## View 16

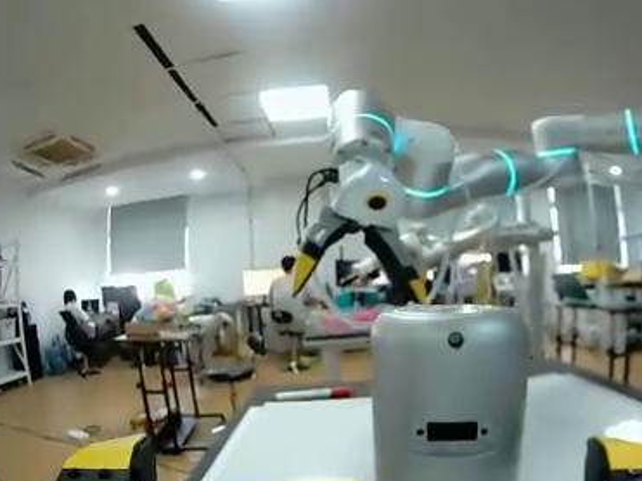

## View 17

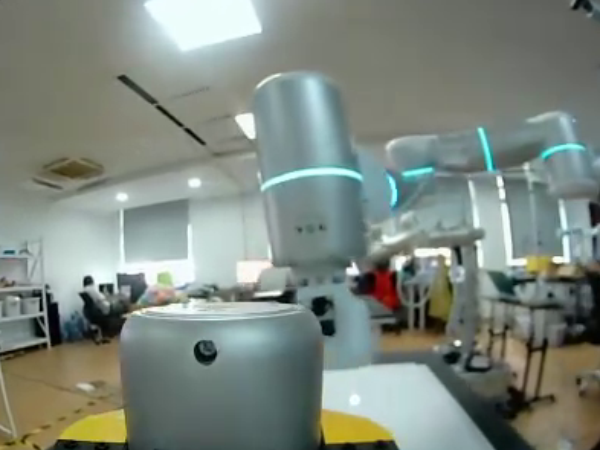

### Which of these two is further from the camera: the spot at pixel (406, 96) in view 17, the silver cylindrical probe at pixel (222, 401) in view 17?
Depth comparison of the spot at pixel (406, 96) in view 17 and the silver cylindrical probe at pixel (222, 401) in view 17: the farther is the spot at pixel (406, 96) in view 17.

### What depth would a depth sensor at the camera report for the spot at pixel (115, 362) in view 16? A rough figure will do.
The range from the camera to the spot at pixel (115, 362) in view 16 is 15 ft.

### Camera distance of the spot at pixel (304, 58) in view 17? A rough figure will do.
The distance from the camera to the spot at pixel (304, 58) in view 17 comes out to 8 ft.

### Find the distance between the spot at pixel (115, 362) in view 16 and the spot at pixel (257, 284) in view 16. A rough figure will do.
distance from the spot at pixel (115, 362) in view 16 to the spot at pixel (257, 284) in view 16 is roughly 8 ft

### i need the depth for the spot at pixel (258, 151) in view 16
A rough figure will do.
The distance between the lens and the spot at pixel (258, 151) in view 16 is 14 ft.

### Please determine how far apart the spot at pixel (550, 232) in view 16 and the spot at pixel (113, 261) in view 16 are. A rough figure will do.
The spot at pixel (113, 261) in view 16 lies at a distance from the spot at pixel (550, 232) in view 16 of about 17 ft.

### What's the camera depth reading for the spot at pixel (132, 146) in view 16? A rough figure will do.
The depth at the spot at pixel (132, 146) in view 16 is 12 ft.

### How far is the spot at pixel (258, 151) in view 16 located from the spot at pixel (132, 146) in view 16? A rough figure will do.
Straight-line distance, the spot at pixel (258, 151) in view 16 to the spot at pixel (132, 146) in view 16: 5 ft.

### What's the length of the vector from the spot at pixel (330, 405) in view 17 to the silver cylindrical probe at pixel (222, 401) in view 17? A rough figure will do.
A straight line from the spot at pixel (330, 405) in view 17 to the silver cylindrical probe at pixel (222, 401) in view 17 would be 2 ft long.

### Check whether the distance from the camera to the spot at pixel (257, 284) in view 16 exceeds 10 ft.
yes

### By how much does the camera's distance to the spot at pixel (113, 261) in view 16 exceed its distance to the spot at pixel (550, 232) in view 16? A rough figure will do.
The depth of the spot at pixel (113, 261) in view 16 exceeds that of the spot at pixel (550, 232) in view 16 by 9 ft.

